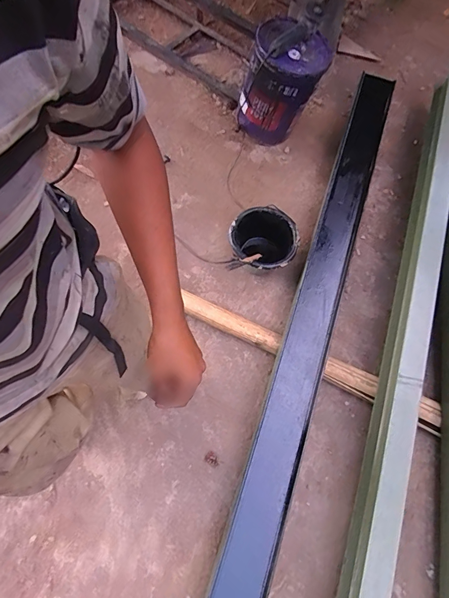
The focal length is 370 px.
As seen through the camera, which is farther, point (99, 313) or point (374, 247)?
point (374, 247)

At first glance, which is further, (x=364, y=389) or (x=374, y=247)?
(x=374, y=247)

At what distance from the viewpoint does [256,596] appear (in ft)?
3.356

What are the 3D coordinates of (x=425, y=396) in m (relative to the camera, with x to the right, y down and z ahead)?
(0.682, 0.331, 1.258)

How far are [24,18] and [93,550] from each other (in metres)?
1.311

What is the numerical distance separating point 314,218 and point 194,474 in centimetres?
105.0

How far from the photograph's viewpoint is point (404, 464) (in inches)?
40.37

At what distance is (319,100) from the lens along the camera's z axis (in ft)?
5.768

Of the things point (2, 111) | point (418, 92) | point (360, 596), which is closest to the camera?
point (2, 111)

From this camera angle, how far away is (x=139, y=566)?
1.089 metres

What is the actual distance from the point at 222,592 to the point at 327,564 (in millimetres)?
313

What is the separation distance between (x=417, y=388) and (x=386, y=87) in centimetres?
128.2

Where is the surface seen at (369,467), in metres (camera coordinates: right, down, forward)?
(0.426, 0.497, 1.096)

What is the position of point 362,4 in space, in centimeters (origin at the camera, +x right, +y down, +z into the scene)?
(74.3, -158.3, 199.5)

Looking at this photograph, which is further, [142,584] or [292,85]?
[292,85]

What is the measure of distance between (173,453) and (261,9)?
2.084 metres

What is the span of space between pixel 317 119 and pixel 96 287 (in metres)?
1.619

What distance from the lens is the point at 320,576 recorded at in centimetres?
107.6

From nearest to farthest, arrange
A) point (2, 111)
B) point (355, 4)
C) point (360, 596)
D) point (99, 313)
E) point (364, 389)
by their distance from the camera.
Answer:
point (2, 111) < point (99, 313) < point (360, 596) < point (364, 389) < point (355, 4)

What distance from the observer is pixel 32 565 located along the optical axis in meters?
1.094

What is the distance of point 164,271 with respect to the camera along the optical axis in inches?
18.28

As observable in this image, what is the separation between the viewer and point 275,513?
3.531 feet

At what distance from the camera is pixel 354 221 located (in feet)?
4.483
